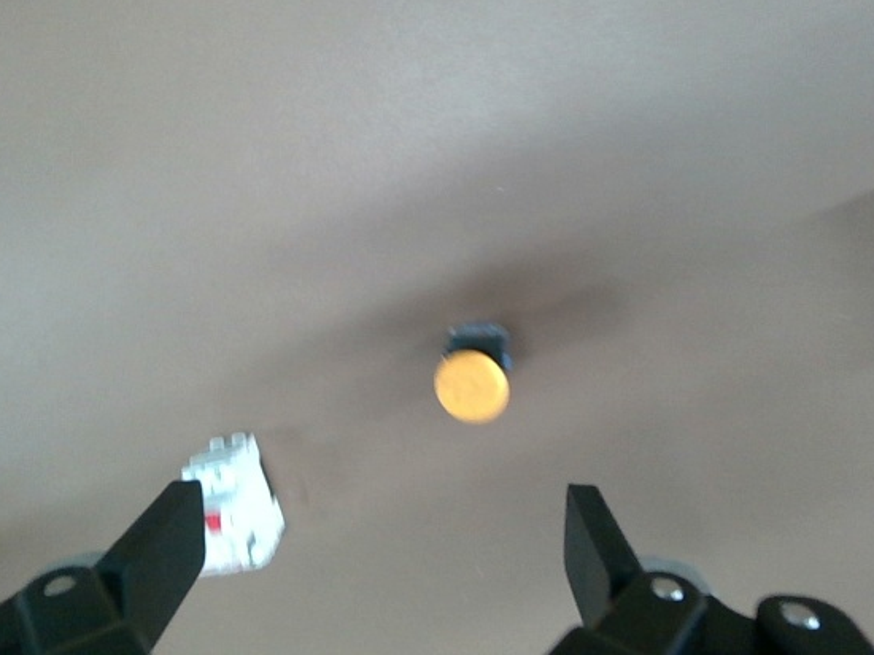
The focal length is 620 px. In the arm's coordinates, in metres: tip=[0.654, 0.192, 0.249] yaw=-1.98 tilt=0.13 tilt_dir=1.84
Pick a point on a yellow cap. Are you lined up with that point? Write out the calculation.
Yellow cap: pixel (471, 383)
Spot straight below the gripper: (450, 291)
Offset right in the picture ≈ 0.016 m
Offset up in the picture ≈ -0.034 m
Picture right, in the arm's axes = (cos(yaw), sin(yaw)) = (cos(-1.98), sin(-1.98)) = (-0.398, -0.917)
Picture up, in the arm's axes = (-sin(yaw), cos(yaw)) = (0.917, -0.398)
Move = offset right × picture right + offset up × picture up = 0.016 × (-0.398, -0.917) + (-0.034) × (0.917, -0.398) = (-0.038, -0.001) m
New position = tip + move = (0.654, 0.192) + (-0.038, -0.001) = (0.616, 0.191) m
Distance to move = √((-0.038)² + (-0.001)²) = 0.038 m
Lined up (within 0.02 m)? 0.038 ≥ 0.02, so no
